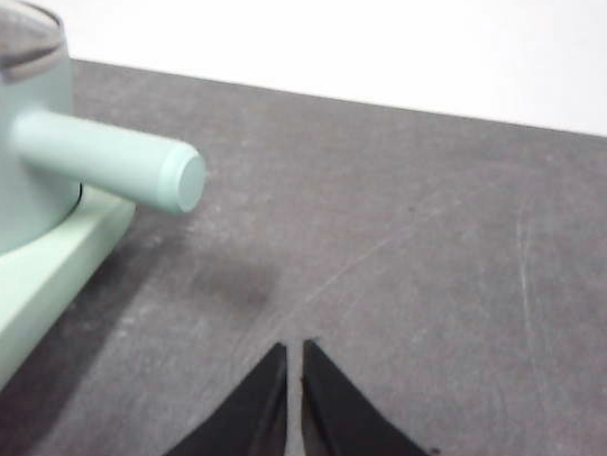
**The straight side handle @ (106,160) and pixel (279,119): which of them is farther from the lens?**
pixel (279,119)

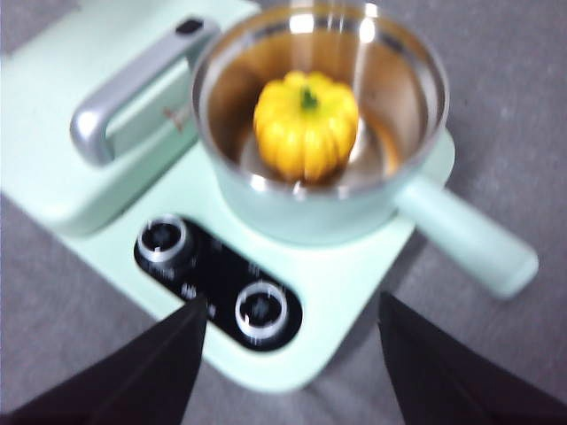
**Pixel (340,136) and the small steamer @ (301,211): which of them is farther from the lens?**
pixel (340,136)

